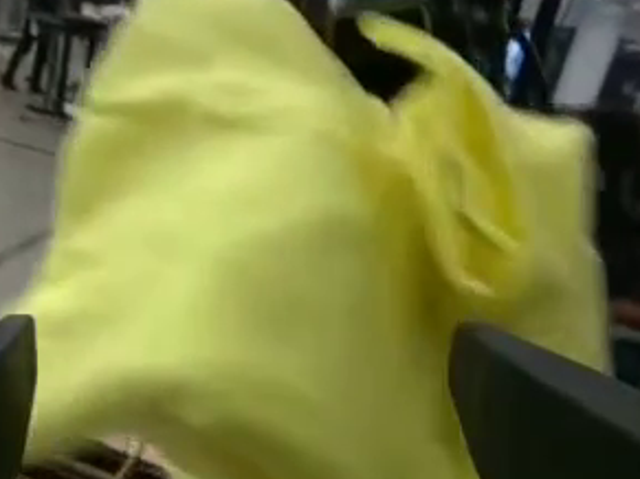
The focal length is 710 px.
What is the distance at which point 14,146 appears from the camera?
16.211ft

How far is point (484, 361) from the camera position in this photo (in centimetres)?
10.2

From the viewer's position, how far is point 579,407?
84 millimetres

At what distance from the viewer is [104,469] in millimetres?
745

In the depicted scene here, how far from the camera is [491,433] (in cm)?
10.1

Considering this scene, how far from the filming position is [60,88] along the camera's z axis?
5490 mm

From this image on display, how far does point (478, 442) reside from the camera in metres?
0.104

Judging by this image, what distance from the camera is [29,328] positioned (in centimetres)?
9.6
